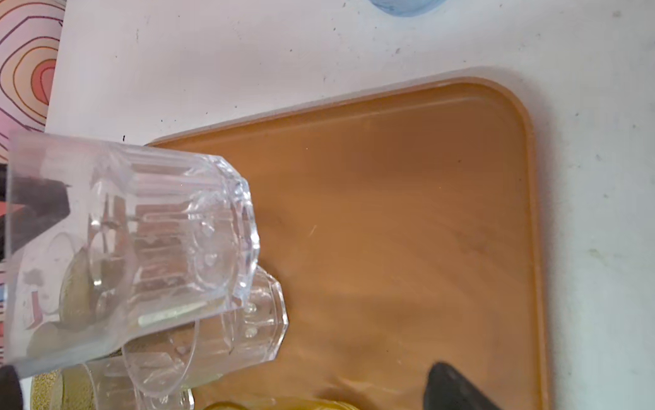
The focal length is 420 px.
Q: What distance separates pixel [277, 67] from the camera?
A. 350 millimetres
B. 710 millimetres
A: A.
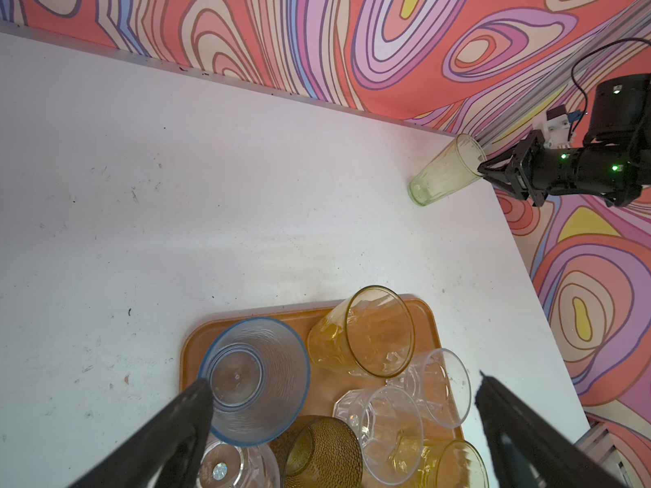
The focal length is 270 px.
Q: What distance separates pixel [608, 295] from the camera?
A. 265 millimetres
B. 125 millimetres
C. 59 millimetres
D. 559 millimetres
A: D.
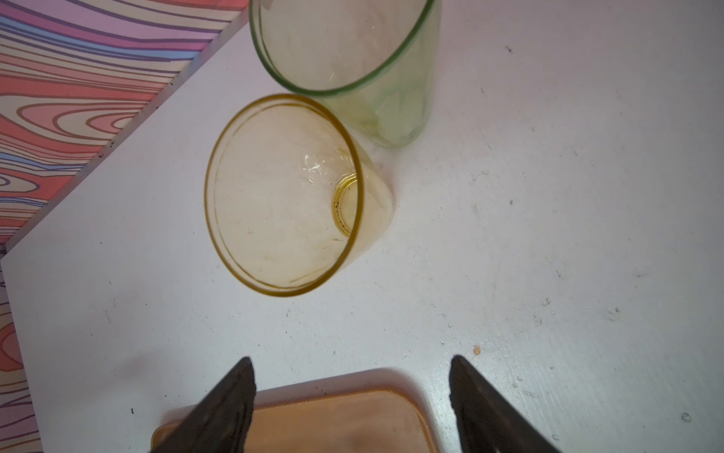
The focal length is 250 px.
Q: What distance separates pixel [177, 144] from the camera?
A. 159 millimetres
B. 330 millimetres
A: B.
